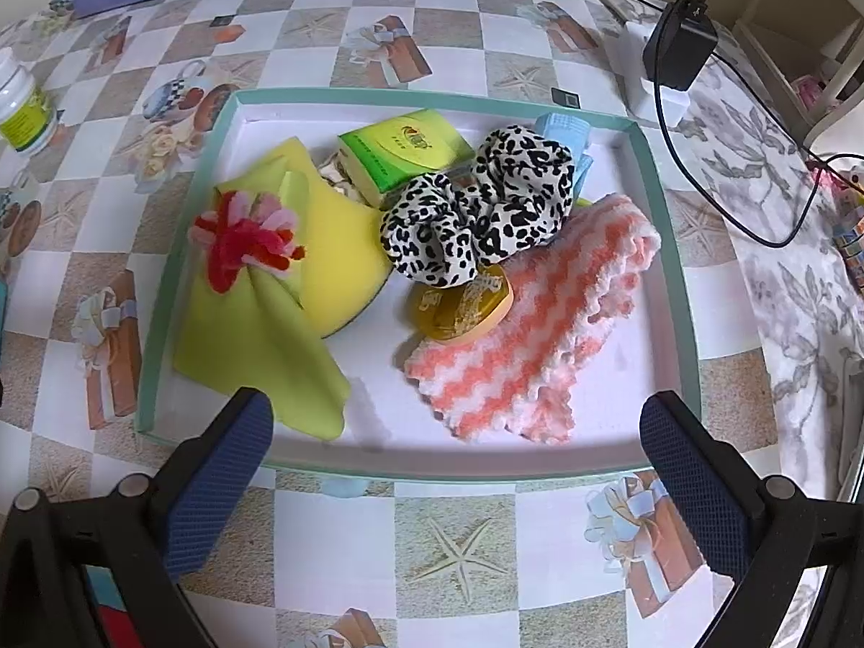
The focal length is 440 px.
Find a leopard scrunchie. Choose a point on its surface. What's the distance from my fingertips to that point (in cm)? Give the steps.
Where the fingertips would meet: at (455, 383), depth ≈ 12.9 cm
Leopard scrunchie: at (481, 205), depth ≈ 20.1 cm
Ahead = object depth − fingertip depth = 20.1 − 12.9 = 7.2 cm
Right of the fingertips ≈ 1.2 cm
Down from the fingertips ≈ -6.2 cm
Straight-line distance = √(ahead² + right² + down²) = √(7.2² + 1.2² + (-6.2)²) = 9.6 cm
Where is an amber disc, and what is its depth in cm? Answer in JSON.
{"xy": [463, 306], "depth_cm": 21.2}
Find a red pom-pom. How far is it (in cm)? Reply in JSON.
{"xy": [247, 241], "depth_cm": 17.8}
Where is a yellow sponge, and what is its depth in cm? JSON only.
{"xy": [337, 230], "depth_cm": 21.3}
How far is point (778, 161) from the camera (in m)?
0.36
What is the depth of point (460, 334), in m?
0.20
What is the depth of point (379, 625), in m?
0.16
